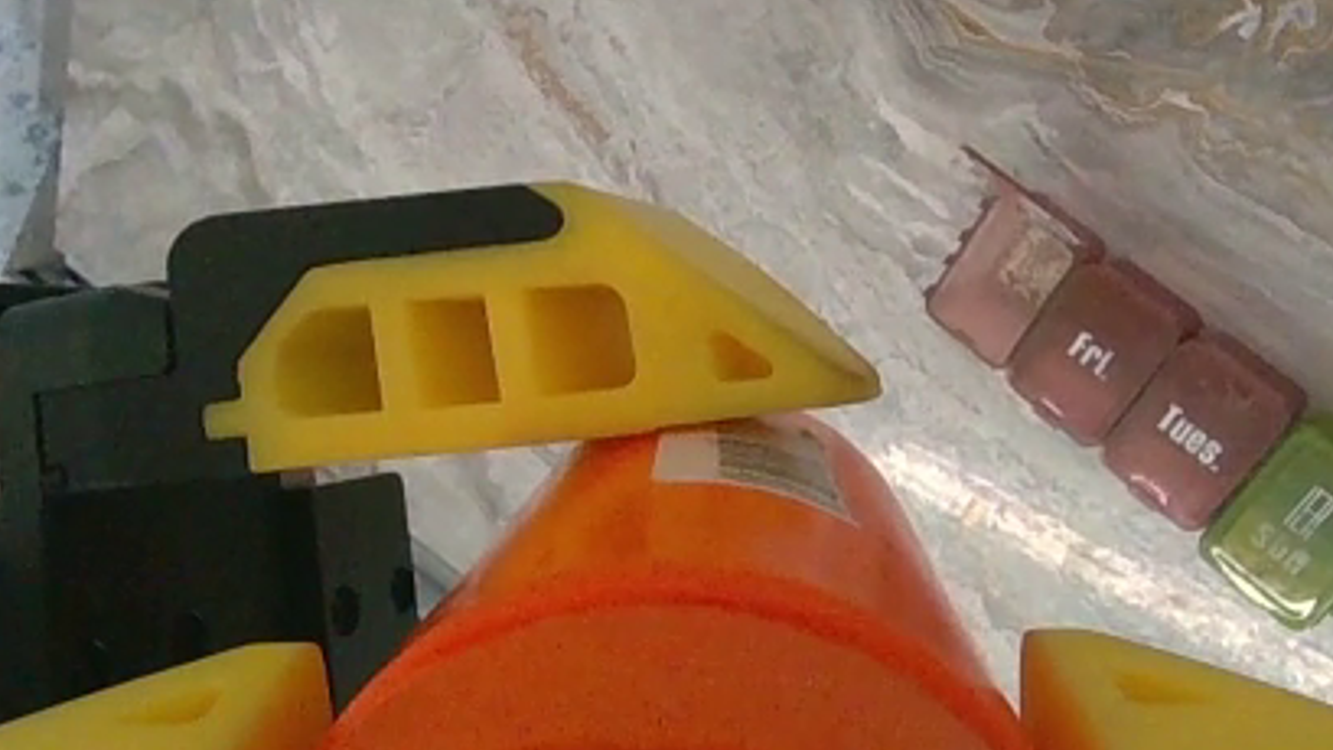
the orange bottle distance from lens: 0.06 m
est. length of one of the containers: 0.04 m
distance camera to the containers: 0.29 m
